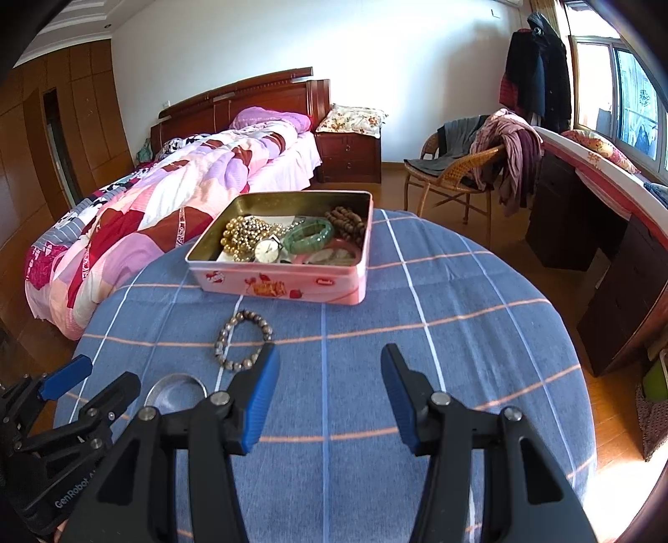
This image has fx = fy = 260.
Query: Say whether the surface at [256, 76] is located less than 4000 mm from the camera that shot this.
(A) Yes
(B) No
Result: A
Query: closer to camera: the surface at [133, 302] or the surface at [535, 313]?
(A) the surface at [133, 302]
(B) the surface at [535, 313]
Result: B
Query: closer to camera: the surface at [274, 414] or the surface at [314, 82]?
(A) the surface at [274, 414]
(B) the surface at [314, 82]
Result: A
